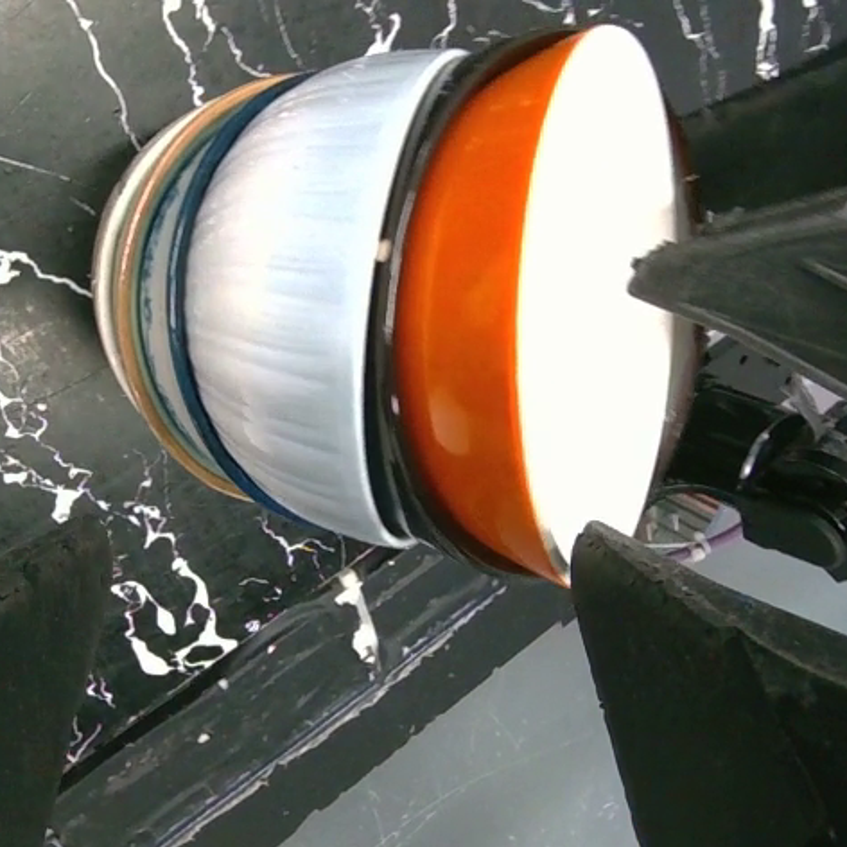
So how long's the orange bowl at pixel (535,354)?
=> ~9.9 centimeters
